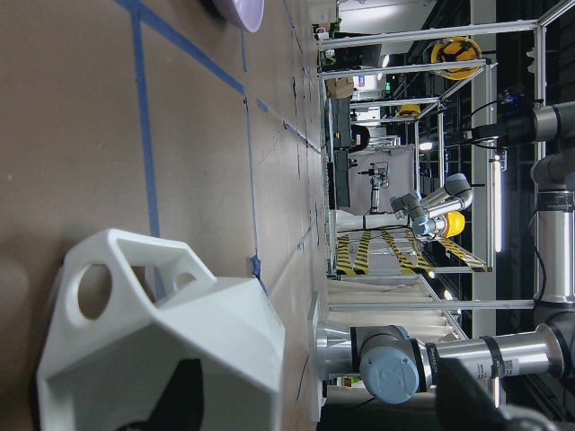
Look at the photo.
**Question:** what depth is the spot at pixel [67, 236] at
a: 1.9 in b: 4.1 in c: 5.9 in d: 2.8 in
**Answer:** c

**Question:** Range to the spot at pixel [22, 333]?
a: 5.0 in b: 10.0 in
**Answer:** a

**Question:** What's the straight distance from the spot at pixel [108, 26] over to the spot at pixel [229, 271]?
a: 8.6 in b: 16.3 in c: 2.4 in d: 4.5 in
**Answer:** a

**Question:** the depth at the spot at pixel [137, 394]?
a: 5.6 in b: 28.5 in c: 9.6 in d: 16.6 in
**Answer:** a

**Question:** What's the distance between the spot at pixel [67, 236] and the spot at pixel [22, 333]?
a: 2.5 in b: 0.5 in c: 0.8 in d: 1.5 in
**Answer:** d

